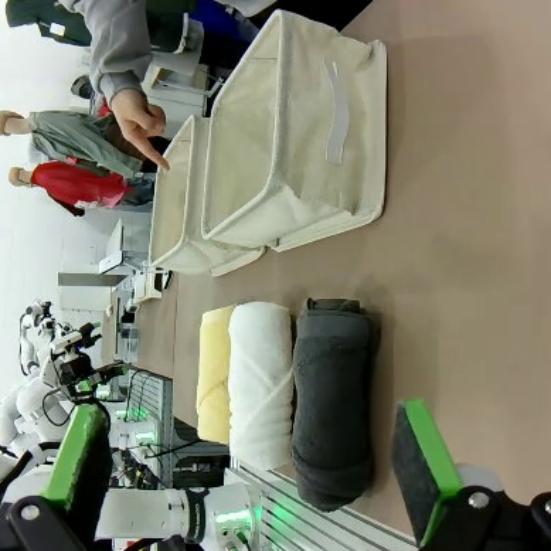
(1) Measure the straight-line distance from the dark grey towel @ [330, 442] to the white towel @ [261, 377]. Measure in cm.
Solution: Approx. 18.5 cm
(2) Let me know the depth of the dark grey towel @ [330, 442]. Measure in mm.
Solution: Approx. 470 mm
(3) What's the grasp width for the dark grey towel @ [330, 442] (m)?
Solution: Approx. 0.072 m
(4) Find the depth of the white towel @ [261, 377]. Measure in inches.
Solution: Approx. 25.2 in
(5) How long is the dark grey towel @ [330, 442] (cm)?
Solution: Approx. 21.1 cm
